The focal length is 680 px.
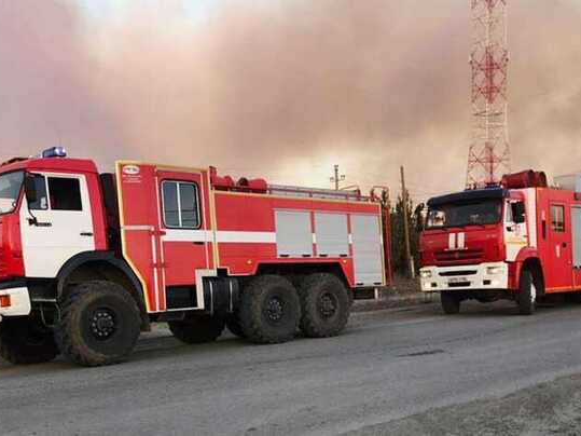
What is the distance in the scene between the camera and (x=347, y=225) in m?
14.0

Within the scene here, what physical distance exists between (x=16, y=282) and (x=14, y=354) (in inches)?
80.0

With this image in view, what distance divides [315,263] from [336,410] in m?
6.83

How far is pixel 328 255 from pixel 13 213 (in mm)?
6207

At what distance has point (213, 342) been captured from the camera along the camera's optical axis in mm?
13297

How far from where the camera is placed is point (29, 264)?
31.2ft

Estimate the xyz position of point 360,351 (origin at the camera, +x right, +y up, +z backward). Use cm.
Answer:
(112, -212, -1095)

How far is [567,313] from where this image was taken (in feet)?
57.1

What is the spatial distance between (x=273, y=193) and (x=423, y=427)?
754cm

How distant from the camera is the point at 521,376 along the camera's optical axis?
841 centimetres

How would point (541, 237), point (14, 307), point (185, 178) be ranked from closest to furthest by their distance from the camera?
point (14, 307) → point (185, 178) → point (541, 237)

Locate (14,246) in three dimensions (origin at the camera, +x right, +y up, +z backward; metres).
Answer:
(-3.85, -0.40, -9.39)

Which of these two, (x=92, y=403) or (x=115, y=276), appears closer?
(x=92, y=403)

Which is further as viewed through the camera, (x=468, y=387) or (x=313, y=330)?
(x=313, y=330)

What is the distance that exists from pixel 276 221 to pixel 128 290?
3.27 metres

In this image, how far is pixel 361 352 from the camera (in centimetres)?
1081

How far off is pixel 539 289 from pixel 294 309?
25.7 ft

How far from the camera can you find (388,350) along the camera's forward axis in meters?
11.0

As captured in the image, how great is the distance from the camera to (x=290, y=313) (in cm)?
1263

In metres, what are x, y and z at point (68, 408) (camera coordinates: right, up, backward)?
(-2.31, -1.98, -7.04)

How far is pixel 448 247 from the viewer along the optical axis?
1727cm

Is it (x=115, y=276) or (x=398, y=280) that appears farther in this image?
(x=398, y=280)

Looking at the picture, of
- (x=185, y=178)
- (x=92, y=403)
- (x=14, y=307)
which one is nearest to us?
(x=92, y=403)
